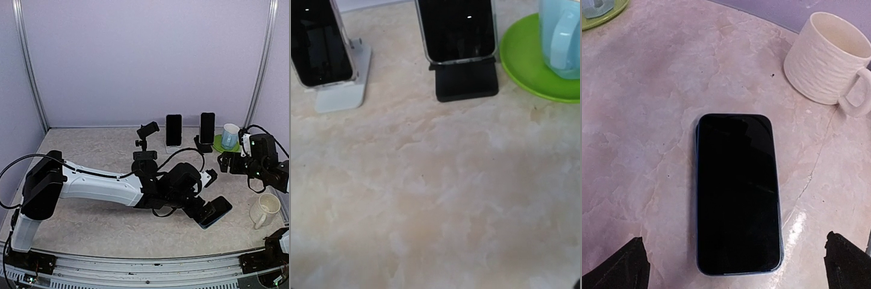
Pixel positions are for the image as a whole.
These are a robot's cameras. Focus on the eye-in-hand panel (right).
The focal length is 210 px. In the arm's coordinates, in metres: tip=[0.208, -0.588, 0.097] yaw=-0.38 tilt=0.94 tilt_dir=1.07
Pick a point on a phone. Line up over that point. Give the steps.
Phone: pixel (736, 192)
Where the gripper would land: (722, 248)
Offset right in the image ≈ 0.012 m
Offset up in the image ≈ 0.048 m
Image right, in the arm's axes = (cos(yaw), sin(yaw)) = (cos(-0.38), sin(-0.38)) = (0.929, -0.371)
Image up, in the arm's axes = (-sin(yaw), cos(yaw)) = (0.371, 0.929)
Move = offset right × image right + offset up × image up = 0.012 × (0.929, -0.371) + 0.048 × (0.371, 0.929) = (0.029, 0.040) m
Target = tip + move = (0.208, -0.588) + (0.029, 0.040) = (0.237, -0.548) m
Length of the move = √(0.029² + 0.040²) = 0.049 m
Lined up to begin with (within 0.02 m)? 0.049 ≥ 0.02, so no
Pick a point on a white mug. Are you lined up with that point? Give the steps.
White mug: pixel (829, 57)
Where the gripper would land: (722, 248)
Offset right in the image ≈ 0.107 m
Offset up in the image ≈ 0.173 m
Image right, in the arm's axes = (cos(yaw), sin(yaw)) = (cos(-0.38), sin(-0.38)) = (0.929, -0.371)
Image up, in the arm's axes = (-sin(yaw), cos(yaw)) = (0.371, 0.929)
Move = offset right × image right + offset up × image up = 0.107 × (0.929, -0.371) + 0.173 × (0.371, 0.929) = (0.164, 0.121) m
Target = tip + move = (0.208, -0.588) + (0.164, 0.121) = (0.372, -0.467) m
Length of the move = √(0.164² + 0.121²) = 0.204 m
Lined up (within 0.02 m)? 0.204 ≥ 0.02, so no
